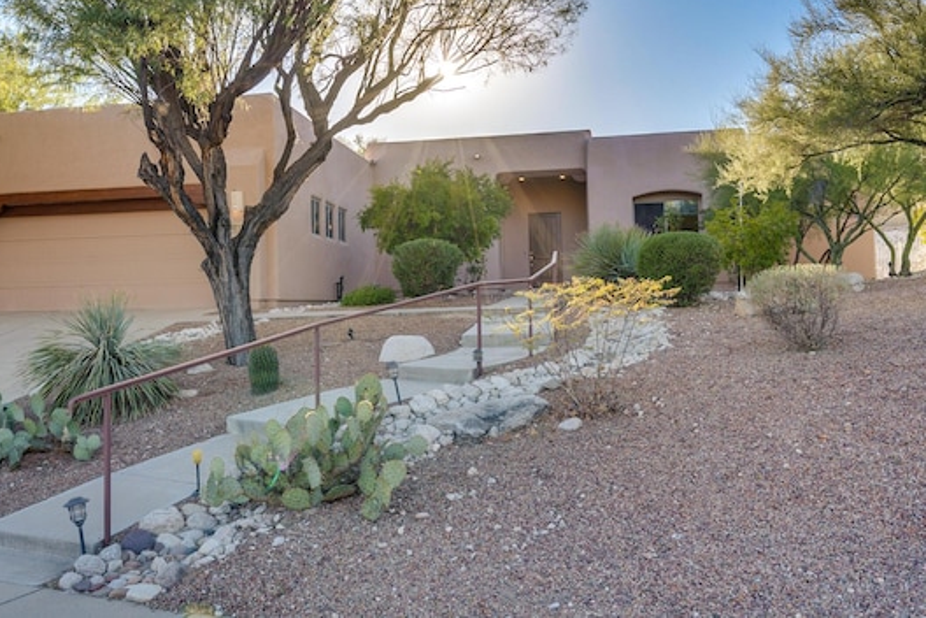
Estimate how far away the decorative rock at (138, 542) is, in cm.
474.2
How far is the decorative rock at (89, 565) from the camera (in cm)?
448.8
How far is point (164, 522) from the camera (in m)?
4.947
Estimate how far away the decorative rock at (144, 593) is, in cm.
413.7
